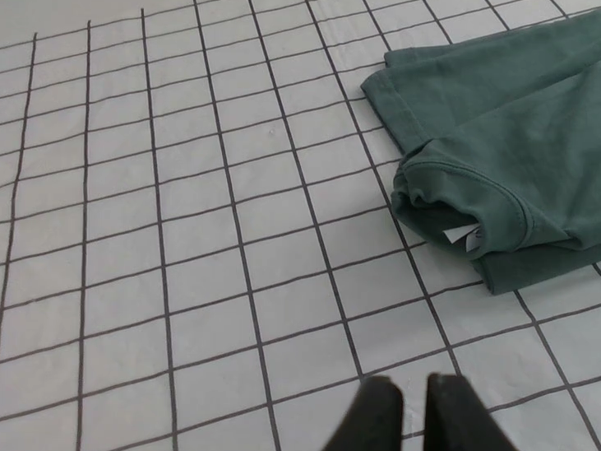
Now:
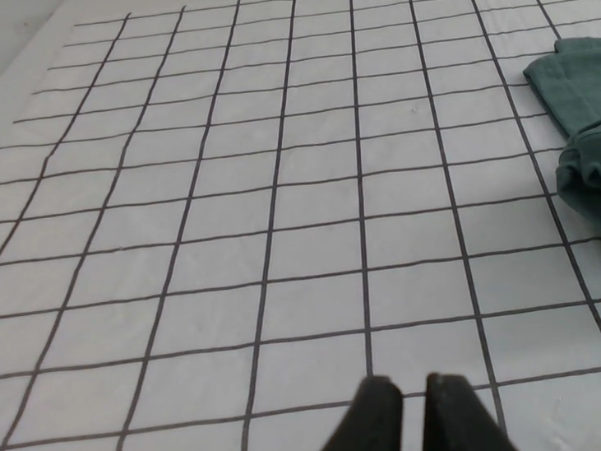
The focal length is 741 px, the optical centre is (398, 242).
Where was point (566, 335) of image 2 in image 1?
[412, 326]
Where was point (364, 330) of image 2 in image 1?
[257, 345]
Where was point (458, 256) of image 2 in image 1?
[324, 270]
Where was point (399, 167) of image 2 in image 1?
[266, 192]
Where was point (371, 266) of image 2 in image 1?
[254, 288]
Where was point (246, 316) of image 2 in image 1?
[157, 347]
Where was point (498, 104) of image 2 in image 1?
[343, 121]
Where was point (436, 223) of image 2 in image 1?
[303, 242]
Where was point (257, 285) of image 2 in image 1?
[161, 319]
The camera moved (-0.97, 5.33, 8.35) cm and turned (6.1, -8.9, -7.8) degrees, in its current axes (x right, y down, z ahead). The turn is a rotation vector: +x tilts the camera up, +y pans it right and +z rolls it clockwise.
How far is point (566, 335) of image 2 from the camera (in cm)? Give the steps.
Match in image 1: (412, 326)
Lens distortion: small
Without the rotation = (412, 326) rotated by (-6.1, 8.9, 7.8) degrees = (512, 418)
Parallax in y = 418 − 335 = 83 px
Pixels from centre = 418 − 242 = 176 px
Depth = (focal length × move down − pixels from centre × move ahead) ÷ parallax = (741 × 5.33 − 176 × 8.35) ÷ 83 = (3949.53 − 1469.6) ÷ 83 = 2479.93 ÷ 83 = 29.9 cm
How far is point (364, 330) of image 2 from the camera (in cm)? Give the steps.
Match in image 1: (257, 345)
Lens distortion: small
Without the rotation = (257, 345) rotated by (-6.1, 8.9, 7.8) degrees = (354, 412)
Parallax in y = 412 − 330 = 82 px
Pixels from centre = 412 − 242 = 170 px
Depth = (focal length × move down − pixels from centre × move ahead) ÷ parallax = (741 × 5.33 − 170 × 8.35) ÷ 82 = (3949.53 − 1419.5) ÷ 82 = 2530.03 ÷ 82 = 30.9 cm
